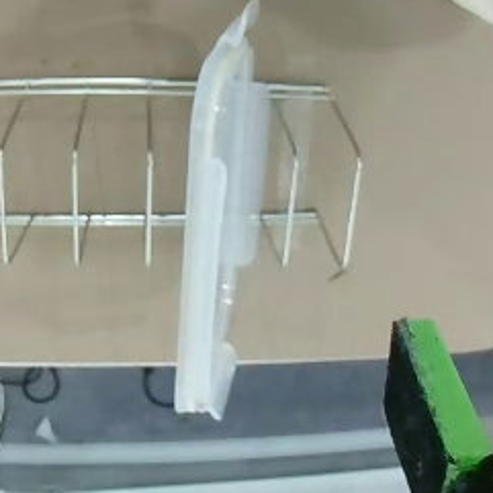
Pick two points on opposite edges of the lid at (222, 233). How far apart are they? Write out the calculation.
Physical size ≈ 19.2 cm
Opposite edges: (212, 414), (234, 24)
Apparent size = √((234 − 212)² + (414 − 24)²) = 391 px
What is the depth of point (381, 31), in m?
0.44
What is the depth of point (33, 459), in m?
1.70
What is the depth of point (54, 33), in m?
0.44
